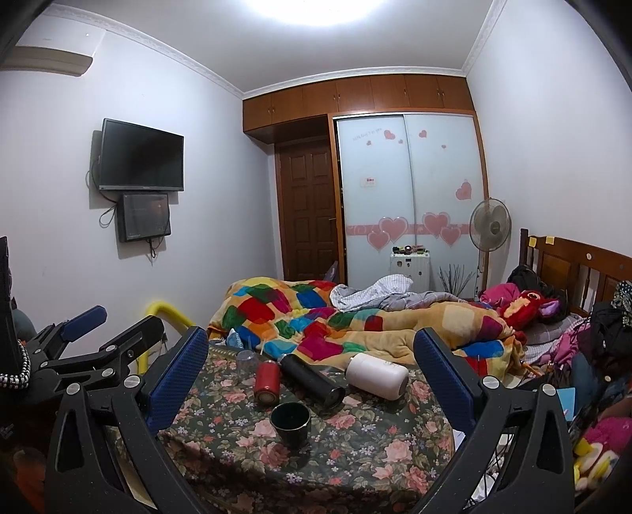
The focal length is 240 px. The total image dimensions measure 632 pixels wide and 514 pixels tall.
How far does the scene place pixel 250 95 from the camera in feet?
7.73

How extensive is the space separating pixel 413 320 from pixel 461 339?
0.21 m

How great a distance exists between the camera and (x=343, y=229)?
241.7cm

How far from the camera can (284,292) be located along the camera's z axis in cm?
131.8

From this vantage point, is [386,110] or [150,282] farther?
[386,110]

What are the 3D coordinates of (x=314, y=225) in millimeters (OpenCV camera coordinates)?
(74, -466, 3128)

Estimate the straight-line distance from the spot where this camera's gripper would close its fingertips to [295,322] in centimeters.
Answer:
105.6

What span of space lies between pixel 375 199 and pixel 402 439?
86.63 inches

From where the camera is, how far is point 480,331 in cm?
70.5

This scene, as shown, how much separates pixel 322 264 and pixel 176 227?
6.441ft

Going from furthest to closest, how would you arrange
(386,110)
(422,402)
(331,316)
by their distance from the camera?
(386,110)
(331,316)
(422,402)

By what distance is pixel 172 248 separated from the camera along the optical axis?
1.60m

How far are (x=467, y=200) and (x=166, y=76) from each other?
114.69 inches

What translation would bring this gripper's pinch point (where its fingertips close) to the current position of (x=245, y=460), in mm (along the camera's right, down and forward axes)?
(-122, 344, 211)

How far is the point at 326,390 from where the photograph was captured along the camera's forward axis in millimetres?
470

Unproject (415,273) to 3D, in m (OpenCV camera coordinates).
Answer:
(0.915, 0.098, 1.947)

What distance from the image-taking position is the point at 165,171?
4.624 feet

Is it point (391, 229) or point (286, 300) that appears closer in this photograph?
point (286, 300)

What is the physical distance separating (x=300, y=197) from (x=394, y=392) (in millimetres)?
2909

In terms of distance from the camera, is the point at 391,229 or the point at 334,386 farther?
the point at 391,229

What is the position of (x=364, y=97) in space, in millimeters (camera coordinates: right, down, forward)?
(578, -1684, 2048)

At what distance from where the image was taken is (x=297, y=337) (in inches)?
41.11

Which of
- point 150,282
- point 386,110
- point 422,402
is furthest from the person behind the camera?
point 386,110

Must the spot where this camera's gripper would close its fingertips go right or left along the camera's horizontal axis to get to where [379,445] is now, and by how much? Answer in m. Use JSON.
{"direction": "right", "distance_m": 0.134}

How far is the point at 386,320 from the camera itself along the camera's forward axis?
3.166 feet

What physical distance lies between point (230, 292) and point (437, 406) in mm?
1201

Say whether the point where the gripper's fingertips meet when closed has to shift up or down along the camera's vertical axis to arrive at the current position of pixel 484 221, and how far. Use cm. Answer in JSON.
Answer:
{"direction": "up", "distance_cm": 34.5}
